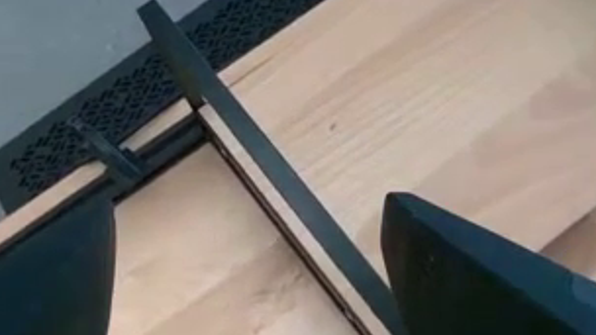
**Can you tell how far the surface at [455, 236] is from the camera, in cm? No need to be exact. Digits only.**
9

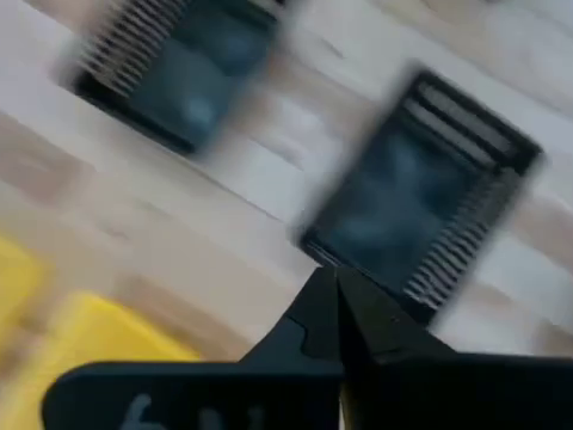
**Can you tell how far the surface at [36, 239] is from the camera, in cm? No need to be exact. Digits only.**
32

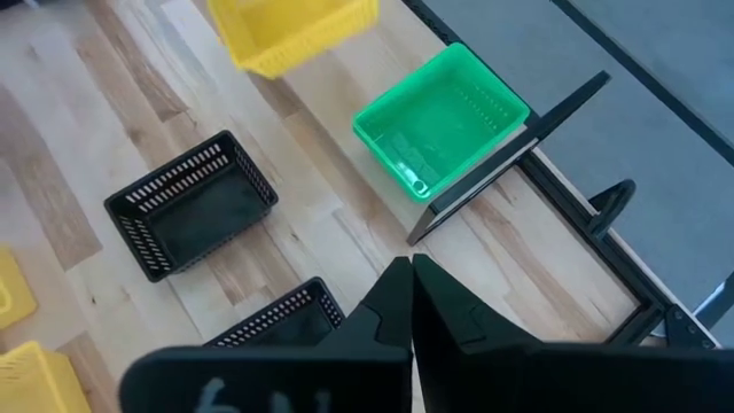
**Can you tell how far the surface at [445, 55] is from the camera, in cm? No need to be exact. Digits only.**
39

